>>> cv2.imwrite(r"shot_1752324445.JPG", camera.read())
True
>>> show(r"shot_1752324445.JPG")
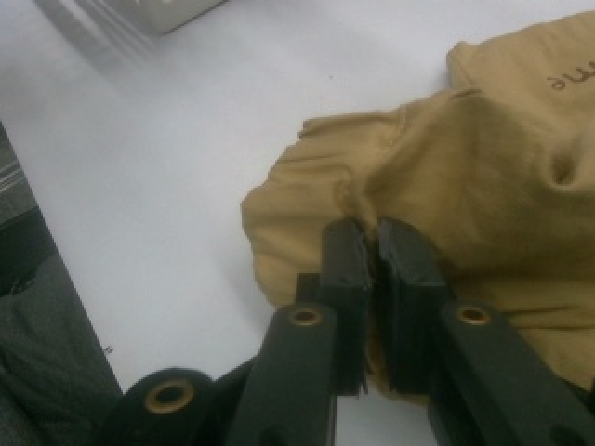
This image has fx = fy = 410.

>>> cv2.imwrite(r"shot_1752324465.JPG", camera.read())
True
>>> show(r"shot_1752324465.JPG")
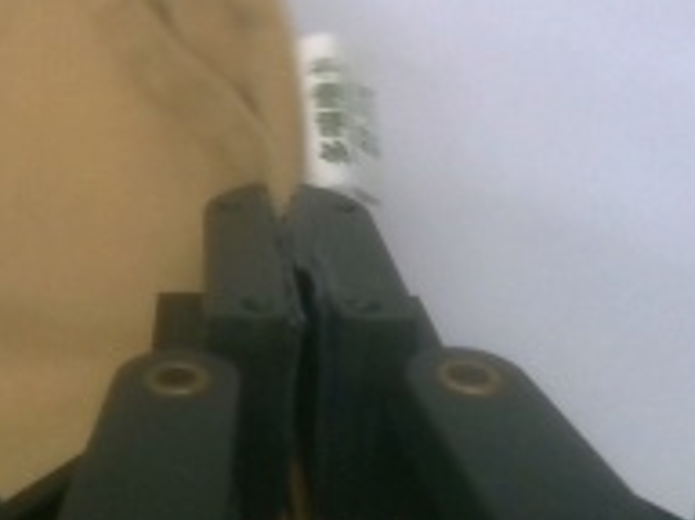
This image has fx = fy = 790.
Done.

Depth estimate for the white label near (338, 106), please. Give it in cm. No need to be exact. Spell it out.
fourteen centimetres
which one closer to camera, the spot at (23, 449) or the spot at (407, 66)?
the spot at (23, 449)
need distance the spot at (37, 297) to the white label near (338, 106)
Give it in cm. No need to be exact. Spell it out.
six centimetres
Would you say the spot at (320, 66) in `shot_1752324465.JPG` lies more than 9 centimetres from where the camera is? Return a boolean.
true
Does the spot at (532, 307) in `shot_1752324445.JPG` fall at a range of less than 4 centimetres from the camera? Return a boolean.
false
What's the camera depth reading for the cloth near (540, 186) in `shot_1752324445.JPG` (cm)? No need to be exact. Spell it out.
nine centimetres
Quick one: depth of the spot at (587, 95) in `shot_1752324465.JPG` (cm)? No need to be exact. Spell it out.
seventeen centimetres
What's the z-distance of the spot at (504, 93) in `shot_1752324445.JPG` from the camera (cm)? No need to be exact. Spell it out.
seventeen centimetres
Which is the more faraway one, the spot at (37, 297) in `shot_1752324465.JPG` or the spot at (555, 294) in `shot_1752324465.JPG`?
the spot at (555, 294) in `shot_1752324465.JPG`
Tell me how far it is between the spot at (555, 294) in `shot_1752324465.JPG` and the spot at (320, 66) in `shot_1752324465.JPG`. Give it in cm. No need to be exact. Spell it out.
six centimetres
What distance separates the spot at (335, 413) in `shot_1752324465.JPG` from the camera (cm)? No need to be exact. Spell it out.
eight centimetres
